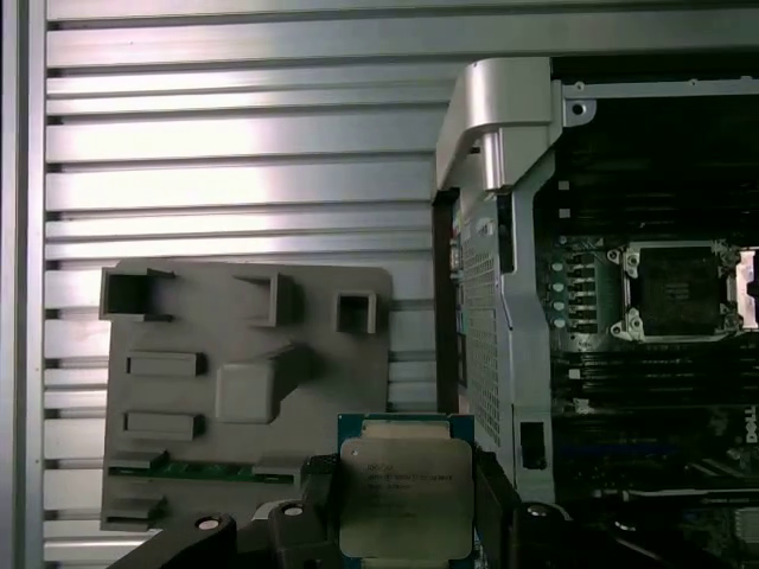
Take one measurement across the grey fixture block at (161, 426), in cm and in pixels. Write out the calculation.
Real size ≈ 5.7 cm
Edge pixels: (125, 424), (200, 429)
Apparent size = √((200 − 125)² + (429 − 424)²) = 75 px
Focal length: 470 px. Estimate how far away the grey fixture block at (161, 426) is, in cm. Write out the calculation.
Depth = focal length × real size ÷ apparent size = 470 × 5.7 ÷ 75 = 35.7 cm
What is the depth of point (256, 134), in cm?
37.9
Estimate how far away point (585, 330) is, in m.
0.345
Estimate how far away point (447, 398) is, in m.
0.350
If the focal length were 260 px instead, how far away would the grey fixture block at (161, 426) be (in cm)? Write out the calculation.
Depth = focal length × real size ÷ apparent size = 260 × 5.7 ÷ 75 = 19.8 cm
